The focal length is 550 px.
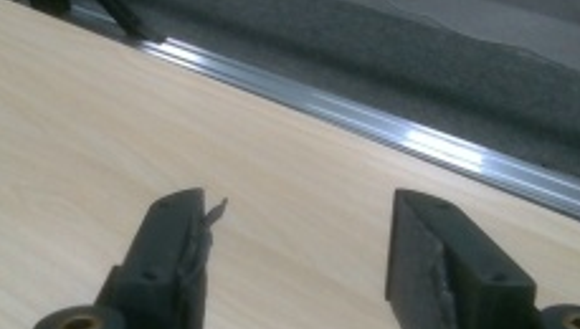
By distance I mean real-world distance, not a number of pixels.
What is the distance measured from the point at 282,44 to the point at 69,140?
1126 millimetres

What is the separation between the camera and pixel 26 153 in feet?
1.321

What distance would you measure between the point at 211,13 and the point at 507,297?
1585 mm

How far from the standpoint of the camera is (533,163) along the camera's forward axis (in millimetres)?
1229

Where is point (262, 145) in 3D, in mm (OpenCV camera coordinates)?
(-21, -14, 411)

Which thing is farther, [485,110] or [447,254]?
[485,110]

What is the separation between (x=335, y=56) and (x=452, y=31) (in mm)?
324

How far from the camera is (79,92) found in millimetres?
447

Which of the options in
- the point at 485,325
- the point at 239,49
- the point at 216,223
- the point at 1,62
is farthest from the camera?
the point at 239,49

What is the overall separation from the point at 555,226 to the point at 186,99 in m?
0.283

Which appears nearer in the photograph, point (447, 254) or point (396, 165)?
point (447, 254)

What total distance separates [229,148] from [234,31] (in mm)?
1172

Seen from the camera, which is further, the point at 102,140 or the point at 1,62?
the point at 1,62

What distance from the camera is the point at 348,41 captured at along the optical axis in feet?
4.880

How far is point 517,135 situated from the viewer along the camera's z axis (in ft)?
4.198

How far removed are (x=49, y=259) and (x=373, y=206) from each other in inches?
8.59

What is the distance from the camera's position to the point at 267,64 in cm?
143.6

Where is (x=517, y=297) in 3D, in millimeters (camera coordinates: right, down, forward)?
(29, 17, 72)

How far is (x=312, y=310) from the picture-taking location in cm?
32.6

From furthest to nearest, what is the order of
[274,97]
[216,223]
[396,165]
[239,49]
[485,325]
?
[239,49], [274,97], [396,165], [216,223], [485,325]

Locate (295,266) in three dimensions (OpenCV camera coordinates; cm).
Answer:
(0.3, 6.5, 34.5)

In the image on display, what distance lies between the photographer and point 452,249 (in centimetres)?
8.1

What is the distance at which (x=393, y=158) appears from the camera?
40.5 centimetres
